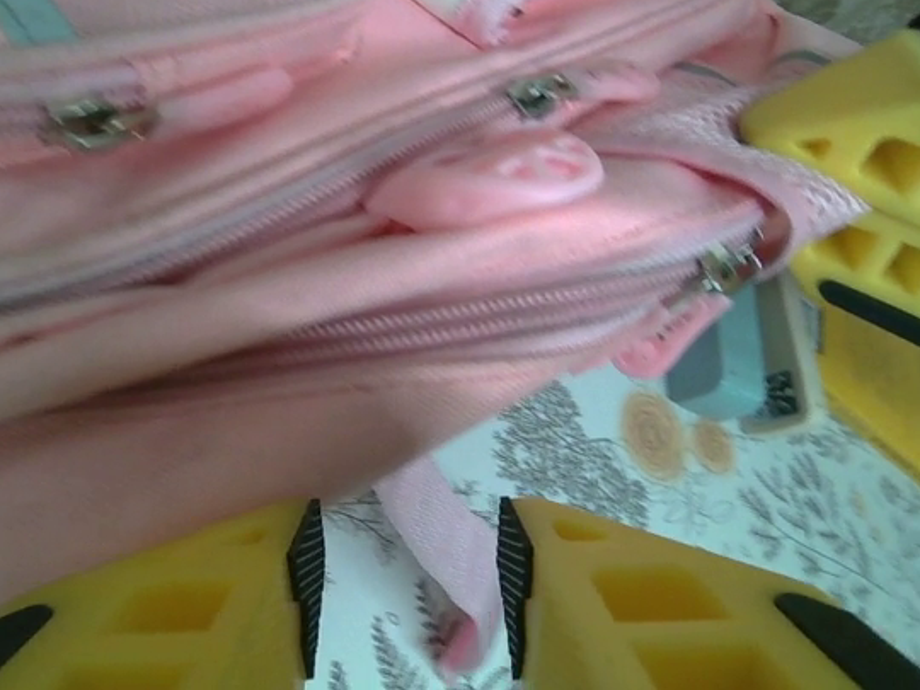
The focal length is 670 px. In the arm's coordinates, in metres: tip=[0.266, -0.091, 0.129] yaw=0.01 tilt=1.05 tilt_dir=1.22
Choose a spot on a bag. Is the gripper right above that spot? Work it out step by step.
Bag: at (230, 215)
Where the gripper would land: (194, 583)
Offset right in the image ~ -0.030 m, ignoring height (the point only appears right of the landing spot because of the viewpoint)
Offset up in the image ~ 0.046 m
Image right, in the arm's axes = (cos(yaw), sin(yaw)) = (cos(0.01), sin(0.01)) = (1.000, 0.010)
Image up, in the arm's axes = (-sin(yaw), cos(yaw)) = (-0.010, 1.000)
Move = offset right * image right + offset up * image up = -0.030 * (1.000, 0.010) + 0.046 * (-0.010, 1.000) = (-0.030, 0.046) m
Target = tip + move = (0.266, -0.091) + (-0.030, 0.046) = (0.236, -0.045) m
Length of the move = sqrt((-0.030)**2 + 0.046**2) = 0.055 m
Lined up (within 0.02 m)? 0.055 >= 0.02, so no
